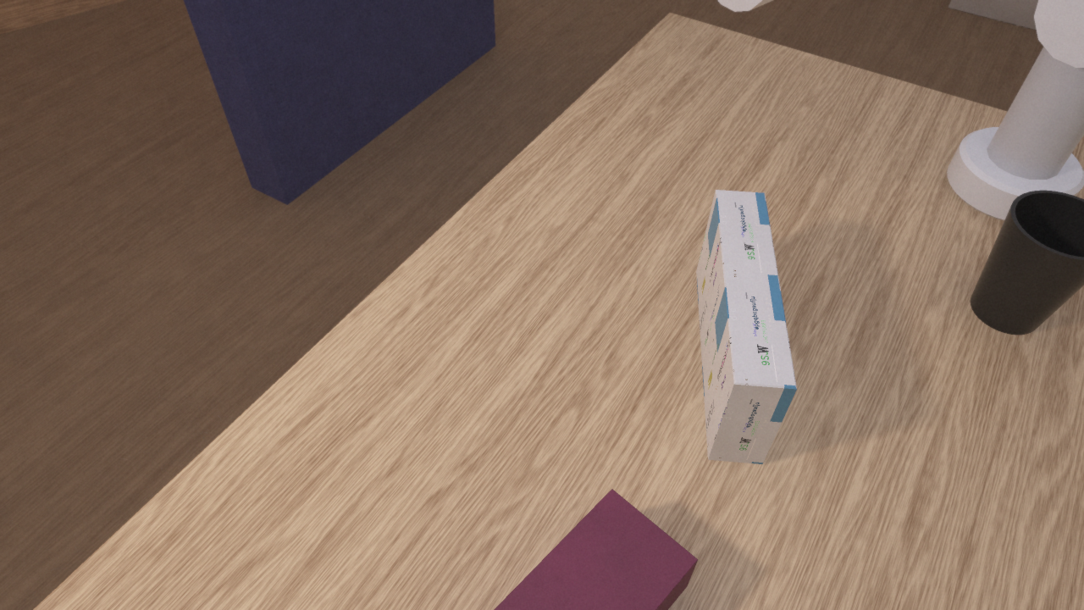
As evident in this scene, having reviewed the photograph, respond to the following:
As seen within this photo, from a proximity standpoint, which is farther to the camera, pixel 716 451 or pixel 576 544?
pixel 716 451

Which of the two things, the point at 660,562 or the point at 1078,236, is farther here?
the point at 1078,236

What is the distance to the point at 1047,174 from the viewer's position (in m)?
0.64

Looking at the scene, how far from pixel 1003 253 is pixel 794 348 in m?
0.16

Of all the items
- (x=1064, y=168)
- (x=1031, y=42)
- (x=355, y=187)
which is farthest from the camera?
(x=1031, y=42)

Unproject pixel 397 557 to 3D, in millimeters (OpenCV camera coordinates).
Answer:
(-88, 153, 450)

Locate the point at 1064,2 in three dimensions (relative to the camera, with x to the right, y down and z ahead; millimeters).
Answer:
(383, -221, 542)

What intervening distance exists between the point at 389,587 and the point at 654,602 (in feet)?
0.51

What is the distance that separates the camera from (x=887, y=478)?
0.49 m

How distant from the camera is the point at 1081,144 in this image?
0.73 metres

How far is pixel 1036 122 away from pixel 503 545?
544 millimetres

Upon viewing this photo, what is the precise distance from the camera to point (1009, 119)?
0.63 meters

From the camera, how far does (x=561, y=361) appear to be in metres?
0.55

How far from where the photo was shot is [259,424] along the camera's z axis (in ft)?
1.68

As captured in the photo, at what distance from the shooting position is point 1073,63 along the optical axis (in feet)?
1.82

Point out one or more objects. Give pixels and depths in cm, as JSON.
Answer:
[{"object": "cup", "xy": [1030, 266], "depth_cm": 51.7}]

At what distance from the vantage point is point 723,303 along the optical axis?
0.48m

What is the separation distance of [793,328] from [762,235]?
0.10 m
